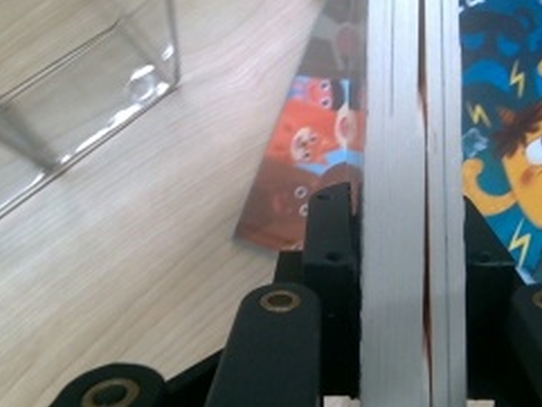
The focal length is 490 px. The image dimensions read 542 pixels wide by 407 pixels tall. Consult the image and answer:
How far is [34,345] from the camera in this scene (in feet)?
0.86

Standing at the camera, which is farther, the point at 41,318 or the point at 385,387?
the point at 41,318

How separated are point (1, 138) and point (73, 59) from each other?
5.5 centimetres

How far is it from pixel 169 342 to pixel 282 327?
21.6cm

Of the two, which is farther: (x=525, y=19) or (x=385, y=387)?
(x=525, y=19)

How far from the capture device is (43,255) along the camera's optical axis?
26.8 cm

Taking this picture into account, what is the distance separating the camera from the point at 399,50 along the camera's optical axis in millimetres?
78

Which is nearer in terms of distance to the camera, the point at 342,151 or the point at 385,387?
the point at 385,387

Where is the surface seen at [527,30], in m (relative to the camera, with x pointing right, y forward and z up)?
(0.158, 0.285, 0.107)

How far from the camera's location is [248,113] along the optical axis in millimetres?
287

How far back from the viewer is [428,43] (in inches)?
3.07

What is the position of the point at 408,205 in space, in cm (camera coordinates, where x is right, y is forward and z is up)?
(2.1, 7.4, 0.0)

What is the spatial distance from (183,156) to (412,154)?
8.56 inches

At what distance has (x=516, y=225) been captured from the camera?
0.27 meters

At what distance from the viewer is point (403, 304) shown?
0.07 metres

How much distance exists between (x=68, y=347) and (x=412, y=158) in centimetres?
24.2

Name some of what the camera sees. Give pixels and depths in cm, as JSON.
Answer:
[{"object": "rack", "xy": [5, 84], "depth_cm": 27.3}]

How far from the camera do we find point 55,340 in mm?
265
